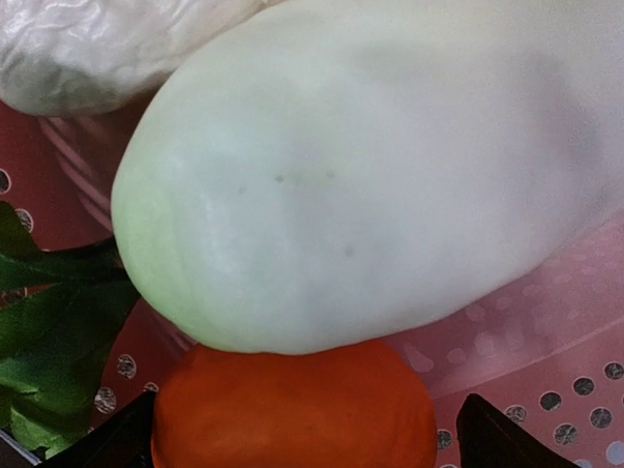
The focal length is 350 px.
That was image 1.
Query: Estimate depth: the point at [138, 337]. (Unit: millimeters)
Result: 130 millimeters.
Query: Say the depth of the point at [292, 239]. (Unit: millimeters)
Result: 62 millimeters.
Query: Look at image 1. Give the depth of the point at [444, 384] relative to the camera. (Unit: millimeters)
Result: 126 millimeters.
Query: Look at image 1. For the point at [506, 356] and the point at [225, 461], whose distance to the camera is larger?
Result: The point at [506, 356].
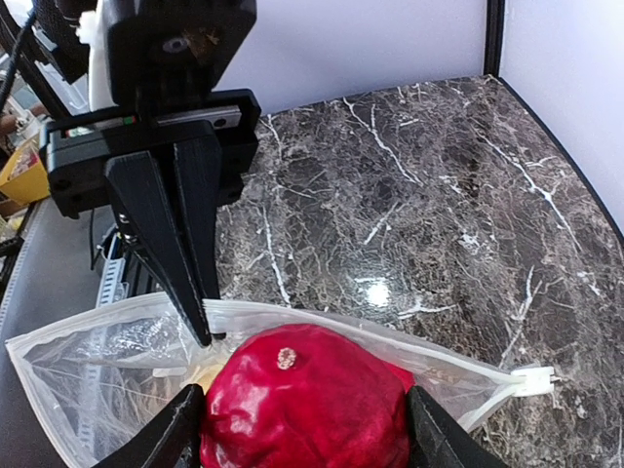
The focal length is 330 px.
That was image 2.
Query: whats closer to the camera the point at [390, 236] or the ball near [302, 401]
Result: The ball near [302, 401].
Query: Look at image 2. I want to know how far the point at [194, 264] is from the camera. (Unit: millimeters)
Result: 120 millimeters.
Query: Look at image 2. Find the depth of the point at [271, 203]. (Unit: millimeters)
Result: 522 millimeters.
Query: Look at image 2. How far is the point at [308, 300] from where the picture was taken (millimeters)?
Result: 412 millimeters.
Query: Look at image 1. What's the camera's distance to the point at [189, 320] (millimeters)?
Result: 67 millimeters.
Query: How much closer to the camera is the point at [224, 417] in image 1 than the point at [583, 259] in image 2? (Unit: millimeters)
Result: 269 millimeters.
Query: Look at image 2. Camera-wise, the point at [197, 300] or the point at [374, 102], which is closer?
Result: The point at [197, 300].
